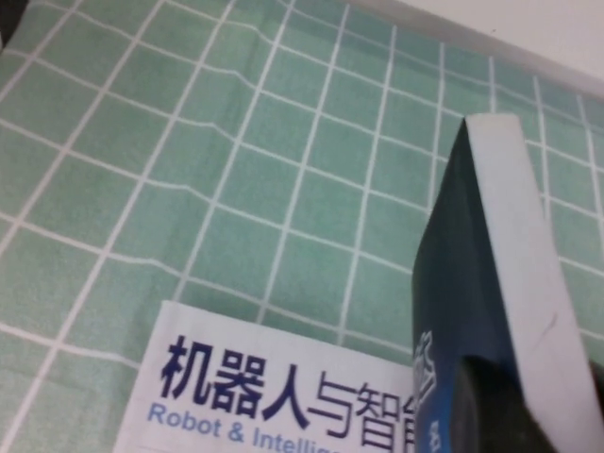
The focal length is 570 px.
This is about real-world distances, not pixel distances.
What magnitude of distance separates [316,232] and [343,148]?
7.1 cm

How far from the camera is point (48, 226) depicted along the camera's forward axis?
0.277 metres

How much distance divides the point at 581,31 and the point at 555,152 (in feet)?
0.389

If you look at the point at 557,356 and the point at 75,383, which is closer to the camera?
the point at 557,356

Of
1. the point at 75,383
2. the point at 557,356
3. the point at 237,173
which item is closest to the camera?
the point at 557,356

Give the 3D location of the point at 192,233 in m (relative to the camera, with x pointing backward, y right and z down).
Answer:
(-0.295, -0.053, 0.000)

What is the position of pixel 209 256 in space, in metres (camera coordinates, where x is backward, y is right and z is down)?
(-0.290, -0.043, 0.012)

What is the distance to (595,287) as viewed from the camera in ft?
1.133

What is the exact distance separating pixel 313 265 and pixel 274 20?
207 millimetres

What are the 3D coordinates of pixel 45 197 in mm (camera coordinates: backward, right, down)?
(-285, -124, -18)

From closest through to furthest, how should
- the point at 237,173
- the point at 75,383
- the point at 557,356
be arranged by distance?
the point at 557,356 < the point at 75,383 < the point at 237,173

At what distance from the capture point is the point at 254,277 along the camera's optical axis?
29.0 centimetres

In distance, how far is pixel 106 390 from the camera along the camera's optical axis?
0.241m

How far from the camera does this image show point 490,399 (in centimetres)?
9.2

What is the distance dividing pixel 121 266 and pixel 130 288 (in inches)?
0.50

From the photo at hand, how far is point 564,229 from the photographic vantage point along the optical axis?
36.7 cm

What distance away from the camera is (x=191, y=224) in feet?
0.979

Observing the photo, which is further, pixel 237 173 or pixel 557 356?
pixel 237 173

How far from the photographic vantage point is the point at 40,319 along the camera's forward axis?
0.823 ft

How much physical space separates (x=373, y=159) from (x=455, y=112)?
9.0cm

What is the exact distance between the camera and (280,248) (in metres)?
0.304

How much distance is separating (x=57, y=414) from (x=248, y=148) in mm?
177
